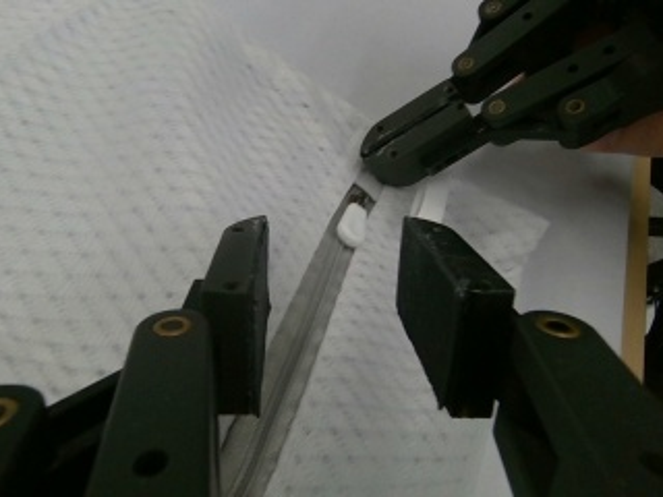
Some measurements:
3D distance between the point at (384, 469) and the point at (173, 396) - 4.0 inches.
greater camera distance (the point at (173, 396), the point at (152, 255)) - The point at (152, 255).
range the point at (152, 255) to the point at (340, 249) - 2.6 inches.
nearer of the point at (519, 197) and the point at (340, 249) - The point at (340, 249).
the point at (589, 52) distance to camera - 5.6 inches.
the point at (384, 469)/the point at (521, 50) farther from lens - The point at (521, 50).
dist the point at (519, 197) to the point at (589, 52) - 3.3 inches.
